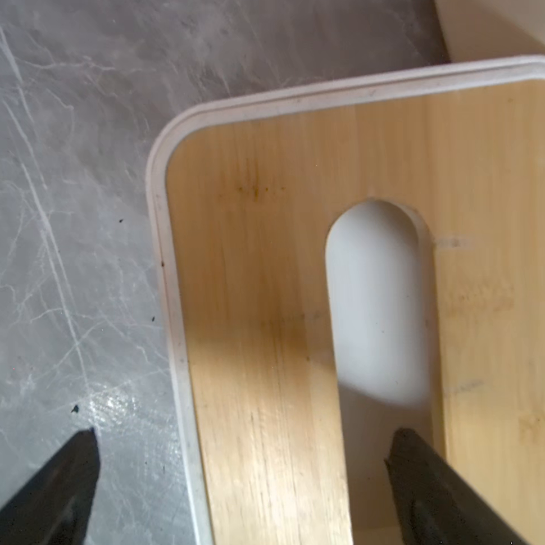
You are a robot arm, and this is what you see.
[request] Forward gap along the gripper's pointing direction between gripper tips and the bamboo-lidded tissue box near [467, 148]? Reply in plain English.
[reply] About 4.1 cm, forward only.
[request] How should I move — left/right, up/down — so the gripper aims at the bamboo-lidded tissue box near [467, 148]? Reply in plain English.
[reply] Needs 6.1 cm right and 6.1 cm up to point at the bamboo-lidded tissue box near [467, 148].
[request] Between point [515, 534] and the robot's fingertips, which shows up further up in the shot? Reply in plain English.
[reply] The robot's fingertips are further up in the shot.
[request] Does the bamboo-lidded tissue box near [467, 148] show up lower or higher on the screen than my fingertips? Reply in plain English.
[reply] The bamboo-lidded tissue box near [467, 148] is higher in the picture.
